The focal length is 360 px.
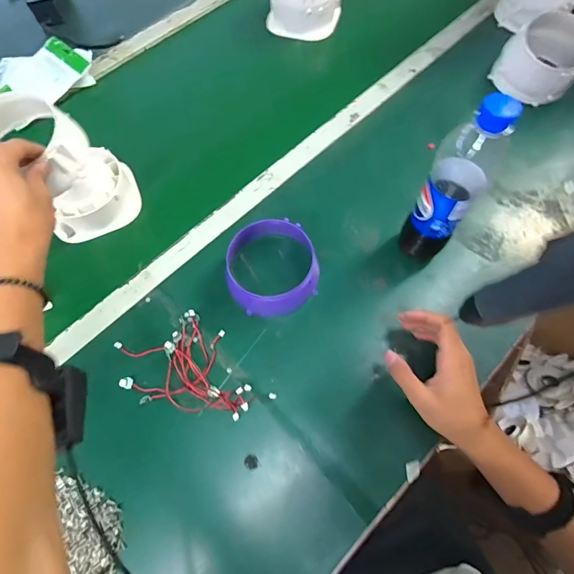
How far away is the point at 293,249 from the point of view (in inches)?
20.56

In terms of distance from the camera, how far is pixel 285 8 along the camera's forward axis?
0.680 metres

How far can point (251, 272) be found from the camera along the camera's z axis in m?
0.505

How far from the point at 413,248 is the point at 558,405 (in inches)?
27.48

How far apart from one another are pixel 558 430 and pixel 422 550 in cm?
54.9

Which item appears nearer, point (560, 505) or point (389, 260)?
point (560, 505)

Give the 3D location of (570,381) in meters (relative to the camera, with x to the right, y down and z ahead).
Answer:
(0.698, 0.233, 0.876)

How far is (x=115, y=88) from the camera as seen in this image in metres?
0.786

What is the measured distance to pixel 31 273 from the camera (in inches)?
12.02

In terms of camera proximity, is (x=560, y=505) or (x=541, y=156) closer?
(x=560, y=505)

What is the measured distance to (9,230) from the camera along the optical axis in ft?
1.042

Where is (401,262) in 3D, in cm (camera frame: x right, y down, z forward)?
(16.5, -3.6, 51.4)

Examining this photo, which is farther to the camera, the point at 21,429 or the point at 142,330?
the point at 142,330

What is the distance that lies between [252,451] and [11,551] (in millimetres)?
249

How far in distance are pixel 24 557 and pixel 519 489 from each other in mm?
431

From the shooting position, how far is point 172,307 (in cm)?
48.9

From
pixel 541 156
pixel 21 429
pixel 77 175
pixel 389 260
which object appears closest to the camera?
pixel 21 429

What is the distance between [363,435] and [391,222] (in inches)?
11.61

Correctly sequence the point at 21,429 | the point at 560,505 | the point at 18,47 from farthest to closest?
the point at 18,47
the point at 560,505
the point at 21,429

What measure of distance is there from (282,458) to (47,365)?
26.5cm

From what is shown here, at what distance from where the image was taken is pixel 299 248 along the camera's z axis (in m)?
0.522

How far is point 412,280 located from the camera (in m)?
0.508

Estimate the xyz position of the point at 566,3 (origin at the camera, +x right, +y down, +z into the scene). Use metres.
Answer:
(0.470, -0.477, 0.599)
